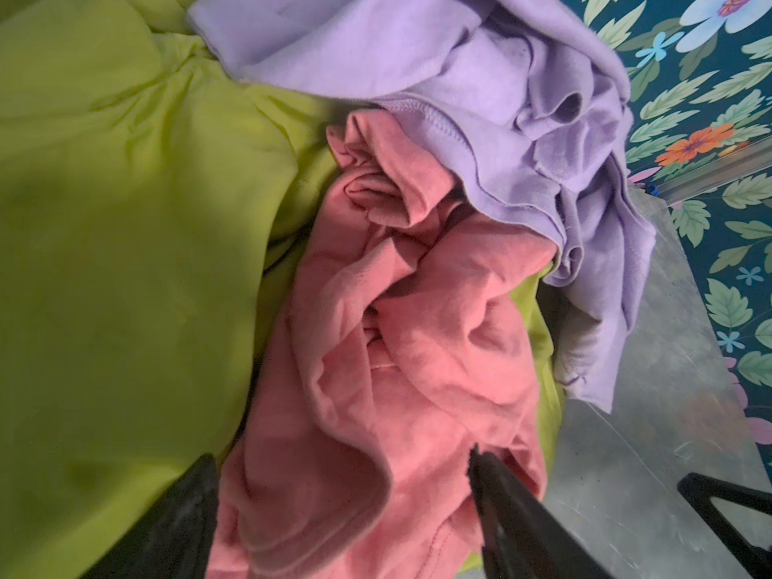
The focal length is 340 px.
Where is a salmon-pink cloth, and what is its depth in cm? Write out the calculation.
Pixel: (398, 375)
Opposite edges: (271, 337), (535, 419)
Apparent span = √((535 - 271)² + (419 - 337)²) = 276 px
Physical span ≈ 12.6 cm
Distance = focal length × physical span / apparent span = 340 × 12.6 / 276 = 15.5 cm
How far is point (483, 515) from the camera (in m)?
0.090
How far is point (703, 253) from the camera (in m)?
0.586
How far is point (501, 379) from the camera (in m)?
0.148
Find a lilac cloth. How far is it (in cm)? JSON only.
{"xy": [502, 87], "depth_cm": 17.9}
